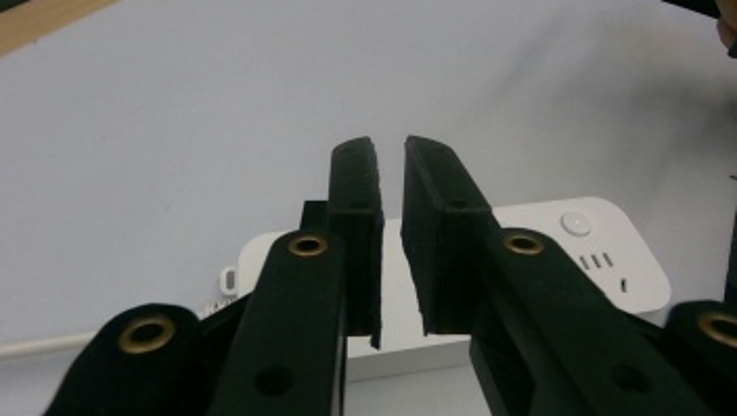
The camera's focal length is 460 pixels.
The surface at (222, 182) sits 28.2 cm from the camera.
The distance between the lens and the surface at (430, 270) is 8.7 cm.
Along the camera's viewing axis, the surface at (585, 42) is 40.1 cm out.
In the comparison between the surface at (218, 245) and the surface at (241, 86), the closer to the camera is the surface at (218, 245).
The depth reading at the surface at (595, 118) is 33.9 cm.
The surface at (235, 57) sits 36.1 cm from the camera.
